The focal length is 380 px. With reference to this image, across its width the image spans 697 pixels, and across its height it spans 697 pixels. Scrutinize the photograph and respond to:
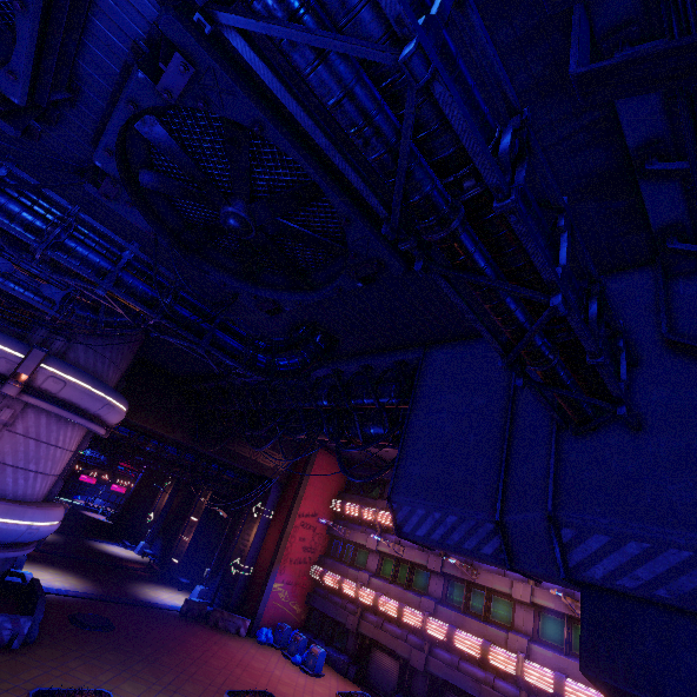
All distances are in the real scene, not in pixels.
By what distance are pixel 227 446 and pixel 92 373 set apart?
12726mm

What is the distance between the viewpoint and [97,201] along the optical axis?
33.4 feet

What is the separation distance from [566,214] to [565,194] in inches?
99.1

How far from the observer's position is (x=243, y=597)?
2595 cm

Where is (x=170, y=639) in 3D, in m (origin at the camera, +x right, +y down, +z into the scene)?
(-9.06, 14.79, 19.17)

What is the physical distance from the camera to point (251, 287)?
9.56 metres

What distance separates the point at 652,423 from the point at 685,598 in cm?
222

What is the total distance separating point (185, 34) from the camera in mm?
4530

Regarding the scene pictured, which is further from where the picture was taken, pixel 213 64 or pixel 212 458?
pixel 212 458

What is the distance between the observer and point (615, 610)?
540cm

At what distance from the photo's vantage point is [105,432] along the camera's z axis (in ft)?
54.6

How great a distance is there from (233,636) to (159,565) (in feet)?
43.3

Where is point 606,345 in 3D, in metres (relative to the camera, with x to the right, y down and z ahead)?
(3.60, -0.04, 5.25)

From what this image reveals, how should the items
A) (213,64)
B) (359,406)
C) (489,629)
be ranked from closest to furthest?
(213,64)
(359,406)
(489,629)

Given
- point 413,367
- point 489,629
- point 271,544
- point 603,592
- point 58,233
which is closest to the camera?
point 603,592

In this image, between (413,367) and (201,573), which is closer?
(413,367)

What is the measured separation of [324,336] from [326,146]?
32.2ft

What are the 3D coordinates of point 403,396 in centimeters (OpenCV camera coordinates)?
(173, 150, 1192)

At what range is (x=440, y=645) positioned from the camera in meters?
20.4

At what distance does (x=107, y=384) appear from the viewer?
15050mm

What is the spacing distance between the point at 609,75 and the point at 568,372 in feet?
11.0

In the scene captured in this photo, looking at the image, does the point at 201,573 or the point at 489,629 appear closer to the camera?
the point at 489,629

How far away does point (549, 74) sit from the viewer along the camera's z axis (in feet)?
15.8
